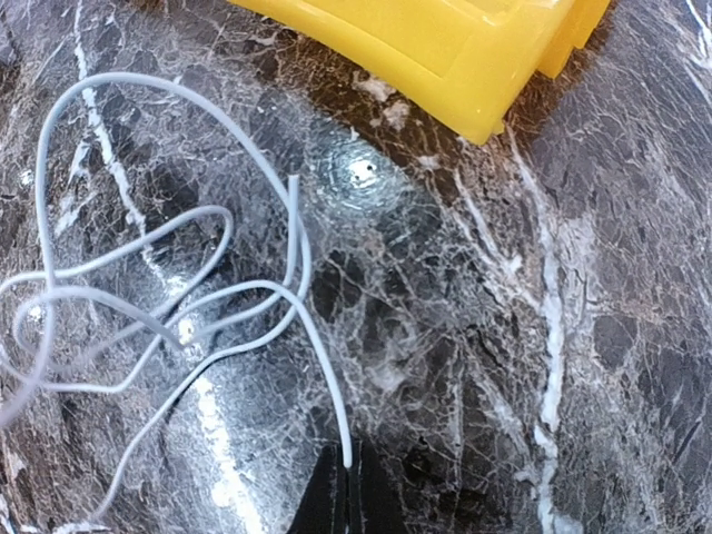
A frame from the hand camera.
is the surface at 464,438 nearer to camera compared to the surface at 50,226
yes
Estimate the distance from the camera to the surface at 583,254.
roughly 9.8 cm
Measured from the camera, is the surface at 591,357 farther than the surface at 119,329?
no
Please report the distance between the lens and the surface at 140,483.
roughly 10.4 cm
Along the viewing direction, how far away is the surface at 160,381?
roughly 11.0 cm
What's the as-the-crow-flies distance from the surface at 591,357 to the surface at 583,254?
roughly 3.1 cm
